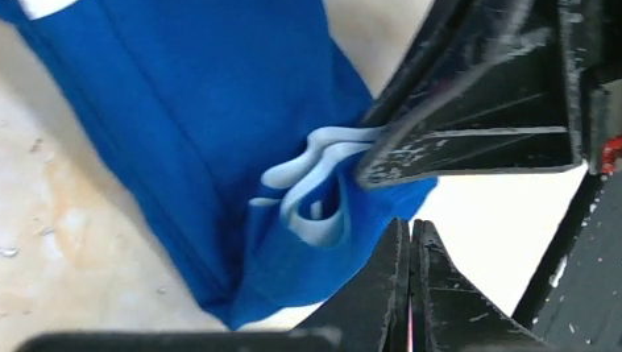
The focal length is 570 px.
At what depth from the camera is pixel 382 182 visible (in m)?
0.208

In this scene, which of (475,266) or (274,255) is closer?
(274,255)

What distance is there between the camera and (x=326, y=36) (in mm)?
221

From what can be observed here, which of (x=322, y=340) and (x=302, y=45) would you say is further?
(x=302, y=45)

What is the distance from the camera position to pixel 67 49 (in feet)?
0.613

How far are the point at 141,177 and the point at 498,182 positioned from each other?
0.154m

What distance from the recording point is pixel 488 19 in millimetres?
143

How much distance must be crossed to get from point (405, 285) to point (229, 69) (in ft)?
0.434

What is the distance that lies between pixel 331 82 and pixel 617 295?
0.189m

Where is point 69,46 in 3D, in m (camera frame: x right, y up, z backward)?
(-0.072, 0.039, -0.187)

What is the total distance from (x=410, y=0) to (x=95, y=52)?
0.427 feet

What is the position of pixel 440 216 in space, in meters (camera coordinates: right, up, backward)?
(0.057, -0.018, -0.246)

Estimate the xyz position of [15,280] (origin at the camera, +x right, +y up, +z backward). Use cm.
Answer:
(-8.8, -3.1, -18.9)

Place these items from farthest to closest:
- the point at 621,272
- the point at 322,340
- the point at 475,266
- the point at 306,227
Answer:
the point at 621,272
the point at 475,266
the point at 306,227
the point at 322,340

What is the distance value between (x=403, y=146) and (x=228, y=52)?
7.1 cm

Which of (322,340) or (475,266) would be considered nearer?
(322,340)

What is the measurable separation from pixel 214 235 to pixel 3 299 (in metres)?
0.062

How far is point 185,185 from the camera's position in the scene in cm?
19.9

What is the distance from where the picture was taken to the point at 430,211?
0.801 ft

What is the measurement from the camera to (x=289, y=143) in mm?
215

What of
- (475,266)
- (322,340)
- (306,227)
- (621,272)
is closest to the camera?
(322,340)

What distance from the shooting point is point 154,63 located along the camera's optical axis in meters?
0.199

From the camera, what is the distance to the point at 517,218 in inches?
10.24
